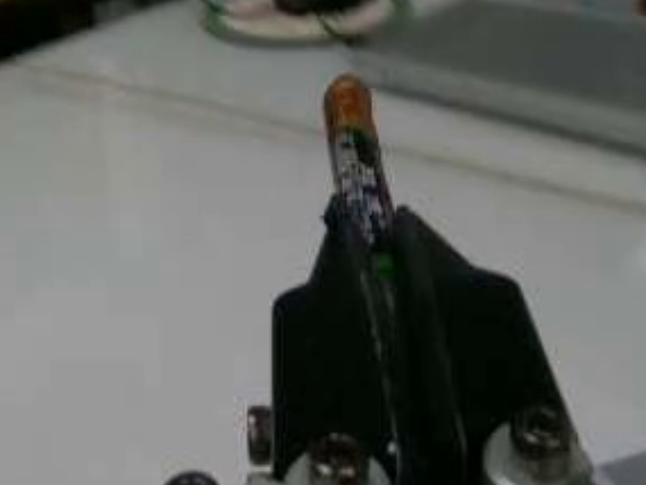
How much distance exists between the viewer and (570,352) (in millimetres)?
361

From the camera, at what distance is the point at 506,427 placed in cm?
9.4

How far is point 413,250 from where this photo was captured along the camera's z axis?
0.414ft

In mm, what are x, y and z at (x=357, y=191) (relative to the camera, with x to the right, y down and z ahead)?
(7, -7, 144)

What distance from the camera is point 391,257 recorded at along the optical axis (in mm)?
130

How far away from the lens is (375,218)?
138 millimetres

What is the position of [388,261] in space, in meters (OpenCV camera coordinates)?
(0.011, 0.003, 0.129)

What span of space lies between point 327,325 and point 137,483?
0.700ft

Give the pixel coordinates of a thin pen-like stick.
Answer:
[354, 148]

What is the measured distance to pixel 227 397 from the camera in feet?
1.121

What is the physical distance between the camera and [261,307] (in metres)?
0.402

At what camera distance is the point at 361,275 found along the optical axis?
0.123 meters
